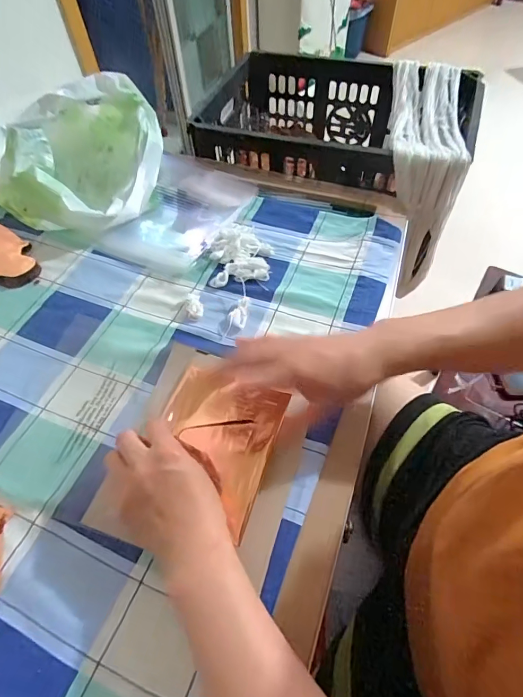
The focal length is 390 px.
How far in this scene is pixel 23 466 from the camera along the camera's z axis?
367mm

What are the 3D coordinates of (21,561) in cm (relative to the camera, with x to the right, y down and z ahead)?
(-19.5, 17.3, 31.9)

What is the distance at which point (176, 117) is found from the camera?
2097mm

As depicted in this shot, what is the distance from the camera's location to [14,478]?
1.183ft

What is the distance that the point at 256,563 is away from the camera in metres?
0.312

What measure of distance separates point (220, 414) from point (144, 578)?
5.74 inches

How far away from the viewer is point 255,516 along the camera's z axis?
1.086 ft

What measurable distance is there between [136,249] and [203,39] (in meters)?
2.098

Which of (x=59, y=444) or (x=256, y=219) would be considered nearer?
(x=59, y=444)

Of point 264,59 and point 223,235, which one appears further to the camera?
point 264,59

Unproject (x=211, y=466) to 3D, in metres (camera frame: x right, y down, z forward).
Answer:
(-0.046, 0.109, 0.365)

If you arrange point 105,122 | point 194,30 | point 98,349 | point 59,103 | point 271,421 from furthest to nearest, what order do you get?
point 194,30 > point 105,122 > point 59,103 > point 98,349 > point 271,421

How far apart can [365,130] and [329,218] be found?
0.388 meters

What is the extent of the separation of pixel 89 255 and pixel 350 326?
1.182 ft

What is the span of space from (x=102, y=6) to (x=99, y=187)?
7.160ft

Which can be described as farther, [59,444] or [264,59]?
[264,59]

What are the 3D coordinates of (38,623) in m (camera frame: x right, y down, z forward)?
(-0.168, 0.207, 0.296)

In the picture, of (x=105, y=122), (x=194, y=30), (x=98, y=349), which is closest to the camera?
(x=98, y=349)

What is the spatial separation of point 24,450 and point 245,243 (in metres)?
0.341

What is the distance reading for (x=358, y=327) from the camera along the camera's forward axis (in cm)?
44.5

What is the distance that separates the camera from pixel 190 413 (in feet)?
1.264

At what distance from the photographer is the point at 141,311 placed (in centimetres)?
46.9

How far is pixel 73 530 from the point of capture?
335 mm
